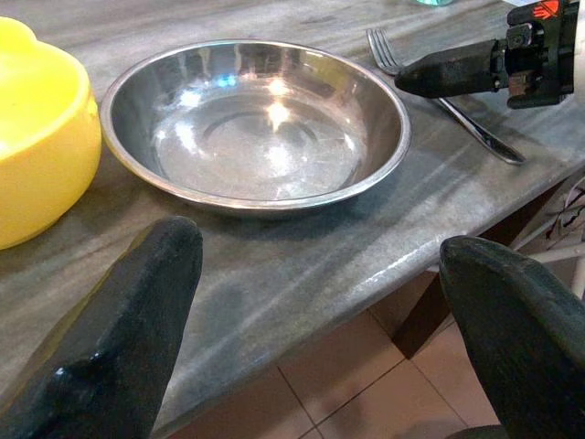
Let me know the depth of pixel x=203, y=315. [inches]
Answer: About 5.9 inches
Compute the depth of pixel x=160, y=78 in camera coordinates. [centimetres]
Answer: About 21.5 centimetres
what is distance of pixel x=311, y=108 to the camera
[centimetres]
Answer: About 24.5 centimetres
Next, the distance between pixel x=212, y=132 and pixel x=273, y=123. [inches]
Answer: About 1.5 inches
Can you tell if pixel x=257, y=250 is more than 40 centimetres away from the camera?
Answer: No
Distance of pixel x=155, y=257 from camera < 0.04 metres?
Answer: No
